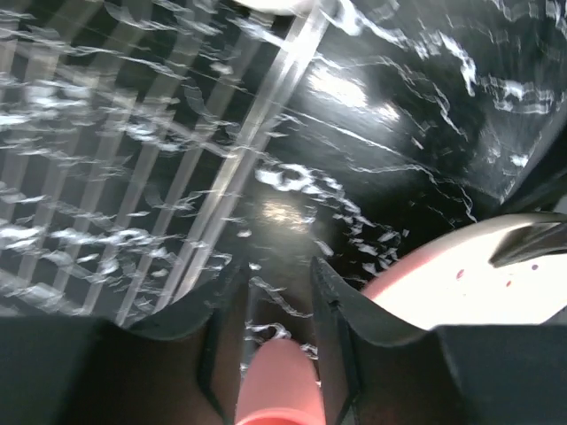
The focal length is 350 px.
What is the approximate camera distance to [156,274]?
0.32 m

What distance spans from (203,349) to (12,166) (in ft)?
1.05

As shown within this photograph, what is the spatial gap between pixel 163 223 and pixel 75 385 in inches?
11.33

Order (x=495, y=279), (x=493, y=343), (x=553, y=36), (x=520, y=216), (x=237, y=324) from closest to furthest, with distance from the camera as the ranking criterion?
(x=493, y=343) → (x=237, y=324) → (x=520, y=216) → (x=495, y=279) → (x=553, y=36)

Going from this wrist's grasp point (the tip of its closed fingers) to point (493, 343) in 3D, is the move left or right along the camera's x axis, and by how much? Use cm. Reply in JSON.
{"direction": "right", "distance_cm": 2.2}

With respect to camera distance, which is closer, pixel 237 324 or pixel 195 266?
pixel 237 324

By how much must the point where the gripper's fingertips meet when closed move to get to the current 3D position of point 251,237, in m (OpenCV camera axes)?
(-0.028, 0.000, 0.160)

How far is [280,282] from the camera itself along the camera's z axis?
323 millimetres

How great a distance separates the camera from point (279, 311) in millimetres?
333

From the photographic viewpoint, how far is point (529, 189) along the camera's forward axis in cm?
18.8

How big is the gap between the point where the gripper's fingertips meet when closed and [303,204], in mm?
153

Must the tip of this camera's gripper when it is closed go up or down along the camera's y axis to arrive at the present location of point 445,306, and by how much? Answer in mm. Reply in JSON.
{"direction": "down", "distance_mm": 45}

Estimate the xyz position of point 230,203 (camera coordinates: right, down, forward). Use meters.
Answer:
(-0.047, -0.011, 0.300)

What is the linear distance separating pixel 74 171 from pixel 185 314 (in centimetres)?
27.1

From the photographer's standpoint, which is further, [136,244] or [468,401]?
[136,244]

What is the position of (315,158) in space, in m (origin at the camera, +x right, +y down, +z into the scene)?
(0.026, -0.047, 0.286)

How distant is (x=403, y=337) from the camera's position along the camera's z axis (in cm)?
6.6

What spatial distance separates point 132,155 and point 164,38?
9.6 centimetres

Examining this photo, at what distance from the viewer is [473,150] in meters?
0.28

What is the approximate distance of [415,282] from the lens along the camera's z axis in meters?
0.21

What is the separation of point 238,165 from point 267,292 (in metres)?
0.12

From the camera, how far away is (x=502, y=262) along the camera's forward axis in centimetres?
21.4

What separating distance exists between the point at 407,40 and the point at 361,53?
1.36 inches

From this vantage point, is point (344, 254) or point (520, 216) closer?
point (520, 216)

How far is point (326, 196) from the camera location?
0.30 metres

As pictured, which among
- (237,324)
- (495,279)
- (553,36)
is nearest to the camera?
(237,324)

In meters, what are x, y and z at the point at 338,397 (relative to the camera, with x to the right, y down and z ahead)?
(0.013, 0.045, 0.085)
